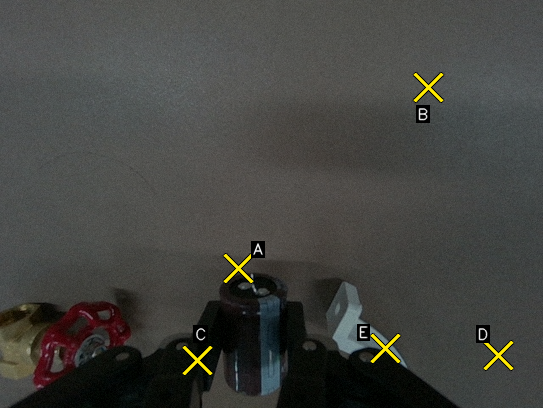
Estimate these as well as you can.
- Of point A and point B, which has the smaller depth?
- point B
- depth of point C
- 11.1 centimetres
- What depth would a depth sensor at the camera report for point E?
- 17.9 centimetres
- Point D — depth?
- 18.8 centimetres
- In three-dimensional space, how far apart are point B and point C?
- 15.0 centimetres
